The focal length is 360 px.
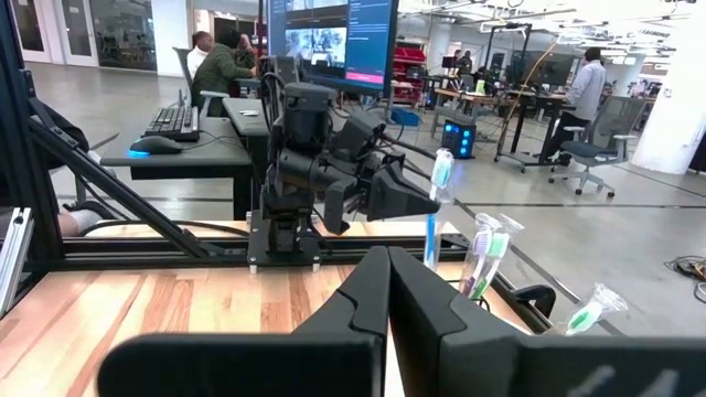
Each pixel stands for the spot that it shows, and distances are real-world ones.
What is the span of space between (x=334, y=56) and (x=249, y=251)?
68.1 centimetres

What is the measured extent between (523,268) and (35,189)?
2596 mm

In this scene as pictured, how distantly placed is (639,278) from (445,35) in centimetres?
417.0

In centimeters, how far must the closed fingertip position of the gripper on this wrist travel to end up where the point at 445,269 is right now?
59.7

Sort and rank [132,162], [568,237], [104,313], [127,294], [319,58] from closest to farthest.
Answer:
[104,313] < [127,294] < [132,162] < [319,58] < [568,237]

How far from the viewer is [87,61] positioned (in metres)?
5.08

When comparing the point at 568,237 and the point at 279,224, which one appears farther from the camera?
the point at 568,237

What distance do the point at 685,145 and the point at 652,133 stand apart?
15.19 inches

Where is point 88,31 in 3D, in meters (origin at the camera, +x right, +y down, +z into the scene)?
(-3.709, -2.338, 4.932)

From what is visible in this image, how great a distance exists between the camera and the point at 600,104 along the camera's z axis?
13.833 feet

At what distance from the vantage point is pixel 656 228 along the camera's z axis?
11.164ft

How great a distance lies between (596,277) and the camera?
2459mm

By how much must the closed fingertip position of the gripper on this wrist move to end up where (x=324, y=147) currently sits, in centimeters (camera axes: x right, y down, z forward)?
(-4.7, -8.2, 33.2)

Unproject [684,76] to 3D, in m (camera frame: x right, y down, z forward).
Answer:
(4.297, -1.593, 4.613)

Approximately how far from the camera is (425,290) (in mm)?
75

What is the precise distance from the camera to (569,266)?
2.56 meters

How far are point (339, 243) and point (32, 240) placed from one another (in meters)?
0.47

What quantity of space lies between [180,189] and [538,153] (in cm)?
465.9

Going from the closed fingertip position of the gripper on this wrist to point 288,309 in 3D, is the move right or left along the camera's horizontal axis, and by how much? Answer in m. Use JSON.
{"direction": "left", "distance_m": 0.108}

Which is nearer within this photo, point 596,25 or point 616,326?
point 616,326

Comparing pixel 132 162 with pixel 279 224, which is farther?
pixel 132 162

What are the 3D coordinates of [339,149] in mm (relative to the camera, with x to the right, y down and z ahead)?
(-18, -58, 422)

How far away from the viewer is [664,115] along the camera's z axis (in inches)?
190.10

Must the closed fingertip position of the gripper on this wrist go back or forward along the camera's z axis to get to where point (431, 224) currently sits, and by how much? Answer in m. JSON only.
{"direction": "forward", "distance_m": 0.312}

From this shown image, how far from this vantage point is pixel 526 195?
387.5cm

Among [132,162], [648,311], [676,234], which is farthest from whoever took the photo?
[676,234]

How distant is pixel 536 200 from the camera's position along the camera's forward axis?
3.79 meters
